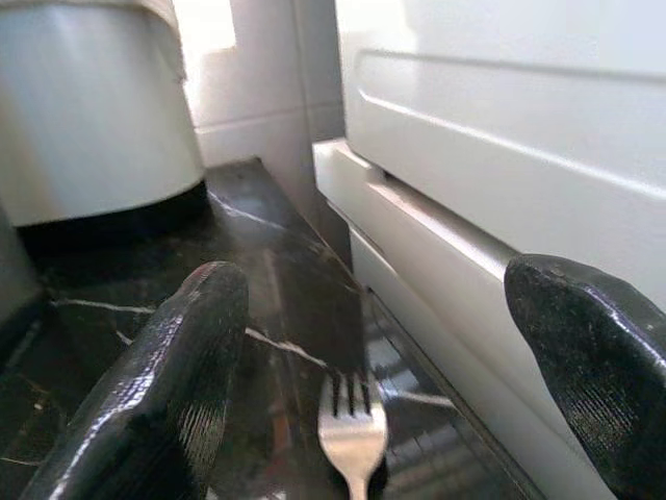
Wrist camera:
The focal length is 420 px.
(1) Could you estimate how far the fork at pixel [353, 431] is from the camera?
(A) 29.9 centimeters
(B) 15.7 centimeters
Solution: B
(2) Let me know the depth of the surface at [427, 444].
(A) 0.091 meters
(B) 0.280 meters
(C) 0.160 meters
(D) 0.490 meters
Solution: C
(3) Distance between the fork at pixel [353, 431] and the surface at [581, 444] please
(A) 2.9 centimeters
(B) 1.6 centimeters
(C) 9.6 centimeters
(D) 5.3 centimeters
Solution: C
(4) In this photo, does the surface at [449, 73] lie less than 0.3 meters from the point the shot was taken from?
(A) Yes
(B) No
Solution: A
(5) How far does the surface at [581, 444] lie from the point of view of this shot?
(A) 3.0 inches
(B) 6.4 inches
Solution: A
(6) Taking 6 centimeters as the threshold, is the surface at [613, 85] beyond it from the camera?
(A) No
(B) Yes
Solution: B
